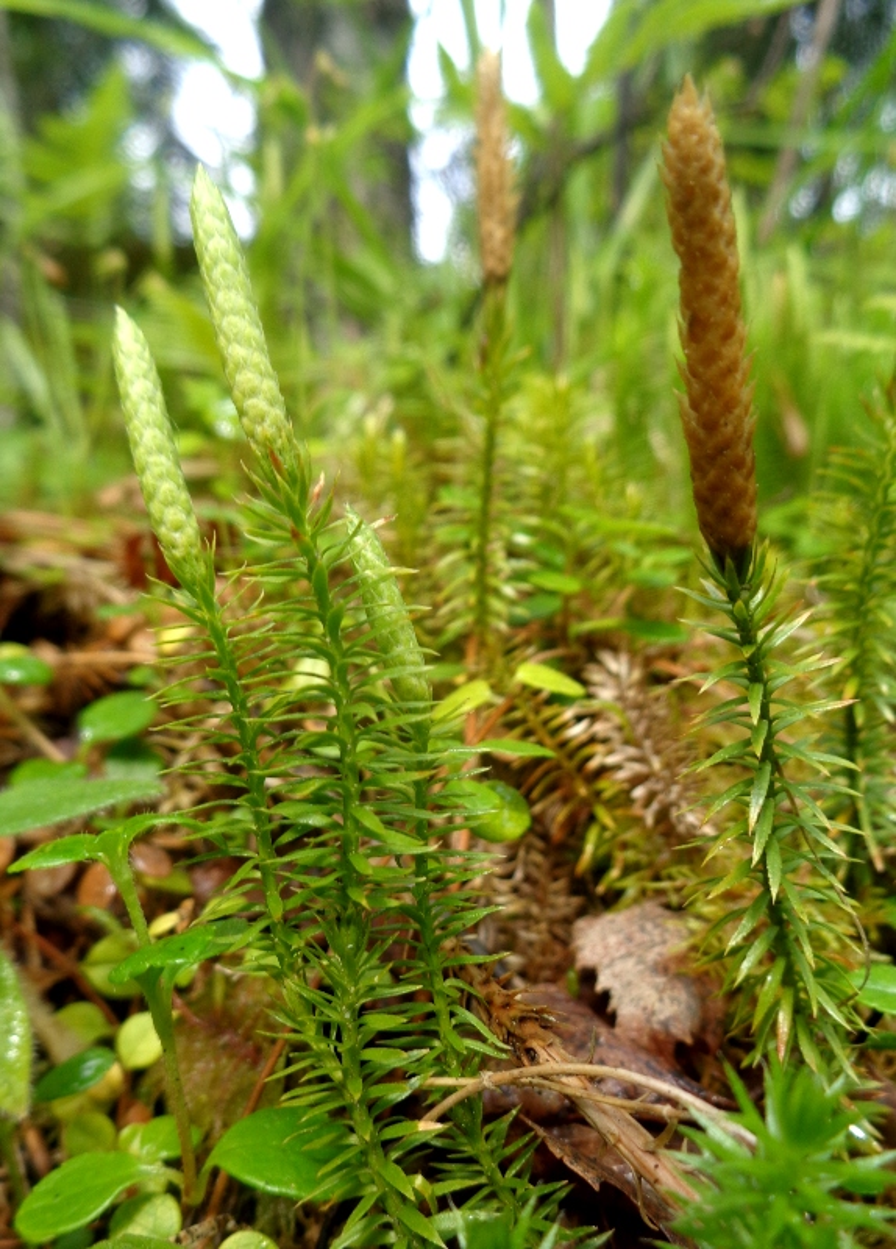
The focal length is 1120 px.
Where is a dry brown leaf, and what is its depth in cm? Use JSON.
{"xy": [648, 978], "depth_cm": 8.8}
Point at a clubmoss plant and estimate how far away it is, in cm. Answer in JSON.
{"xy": [750, 586], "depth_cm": 7.3}
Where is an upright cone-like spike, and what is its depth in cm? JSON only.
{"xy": [709, 328], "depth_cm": 6.7}
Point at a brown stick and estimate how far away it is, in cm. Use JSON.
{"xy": [581, 1070], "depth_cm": 7.0}
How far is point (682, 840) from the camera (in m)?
0.10
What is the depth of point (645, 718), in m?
0.11
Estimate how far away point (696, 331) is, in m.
0.07
